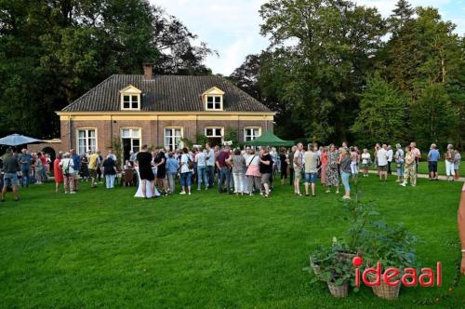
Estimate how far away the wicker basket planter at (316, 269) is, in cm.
508.6
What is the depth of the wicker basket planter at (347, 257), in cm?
501.2
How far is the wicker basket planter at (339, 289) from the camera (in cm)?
485.9
